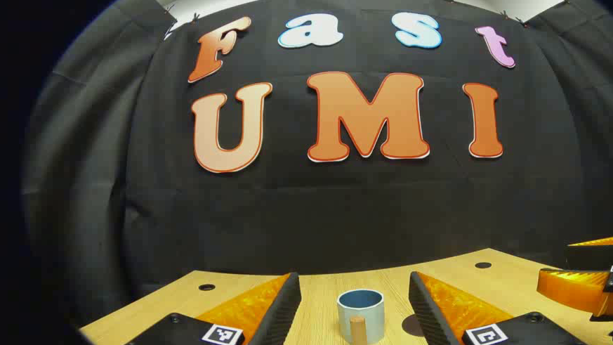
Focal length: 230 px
measured depth of point (520, 214) - 55.0 cm
lens-to-point (256, 199) distance - 71.9 cm
point (423, 60) depth (from camera) - 65.2 cm
point (216, 286) depth estimate - 60.2 cm
point (452, 238) depth (from camera) - 61.0 cm
point (387, 181) depth (from camera) - 65.4 cm
